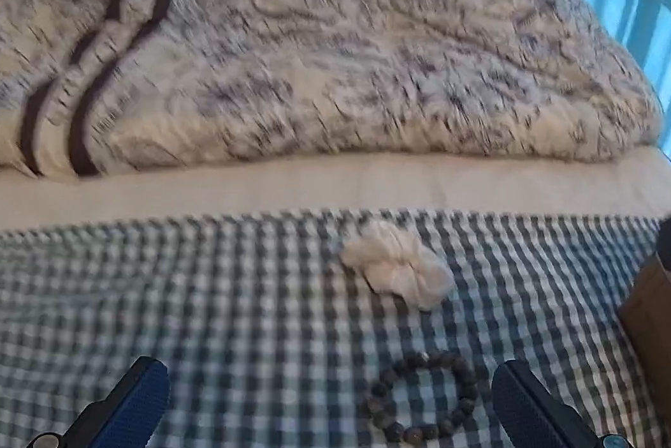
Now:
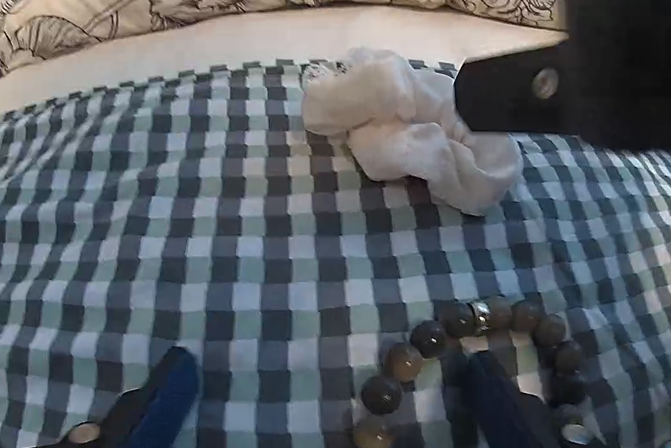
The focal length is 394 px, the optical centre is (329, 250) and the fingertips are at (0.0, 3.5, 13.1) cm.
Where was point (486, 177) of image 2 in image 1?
[431, 292]
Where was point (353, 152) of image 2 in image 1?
[366, 277]
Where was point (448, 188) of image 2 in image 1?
[413, 298]
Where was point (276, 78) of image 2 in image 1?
[322, 224]
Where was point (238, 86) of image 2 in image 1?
[300, 229]
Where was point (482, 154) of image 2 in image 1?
[431, 280]
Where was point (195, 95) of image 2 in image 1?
[276, 234]
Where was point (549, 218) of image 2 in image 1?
[468, 309]
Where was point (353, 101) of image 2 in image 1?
[368, 254]
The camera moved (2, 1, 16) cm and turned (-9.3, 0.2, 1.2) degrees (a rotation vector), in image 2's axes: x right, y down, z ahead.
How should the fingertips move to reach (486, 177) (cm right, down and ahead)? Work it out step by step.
In image 1: (431, 292)
Lens distortion: small
With the camera's turn undone = (431, 292) rotated by (9.3, -0.2, -1.2) degrees = (429, 226)
Parallax in x = 429 − 486 = -57 px
Pixels from centre = 429 − 329 = 100 px
Depth = (focal length × move right − pixels from centre × move ahead) / parallax = (394 × 2 − 100 × 16) / (-57) = (788 − 1600) / (-57) = -812 / (-57) = 14.2 cm
Right of the camera ≈ 6.1 cm
Down from the camera ≈ -2.8 cm
From the fingertips = (right, down, depth) − fingertips = (6.1, -2.8, 14.2) − (0.0, 3.5, 13.1) = (6.1, -6.3, 1.1) cm
Would the fingertips close on that exact spot? no
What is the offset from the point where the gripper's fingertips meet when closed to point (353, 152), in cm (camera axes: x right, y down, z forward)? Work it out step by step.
In image 1: (366, 277)
Lens distortion: small
With the camera's turn undone = (366, 277) rotated by (9.3, -0.2, -1.2) degrees = (365, 212)
Parallax in y = 212 − 152 = 60 px
Pixels from centre = 212 − 250 = -38 px
Depth = (focal length × move down − pixels from centre × move ahead) / parallax = (394 × 1 − (-38) × 16) / 60 = (394 − (-608)) / 60 = 1002 / 60 = 16.7 cm
Right of the camera = (x − centre x) × depth / focal length = (353 − 329) × 16.7 / 394 = 1.0 cm
Down from the camera = (y − centre y) × depth / focal length = (152 − 250) × 16.7 / 394 = -4.2 cm
From the fingertips = (right, down, depth) − fingertips = (1.0, -4.2, 16.7) − (0.0, 3.5, 13.1) = (1.0, -7.7, 3.6) cm
Would the fingertips close on that exact spot? no
